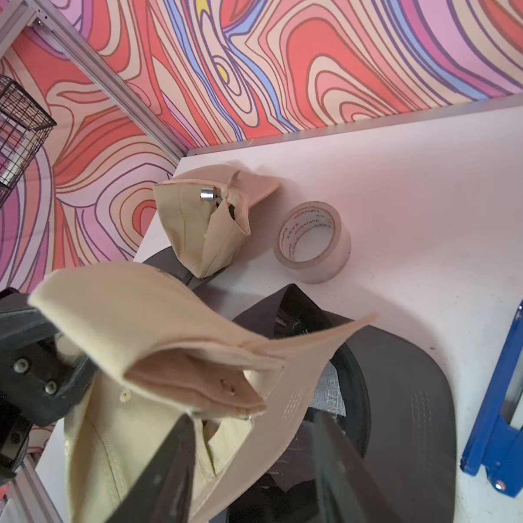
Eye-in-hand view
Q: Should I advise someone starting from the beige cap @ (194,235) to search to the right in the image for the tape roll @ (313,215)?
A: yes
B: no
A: A
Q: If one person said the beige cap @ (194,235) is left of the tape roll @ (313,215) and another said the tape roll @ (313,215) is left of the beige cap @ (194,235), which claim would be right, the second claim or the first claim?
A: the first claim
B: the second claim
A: A
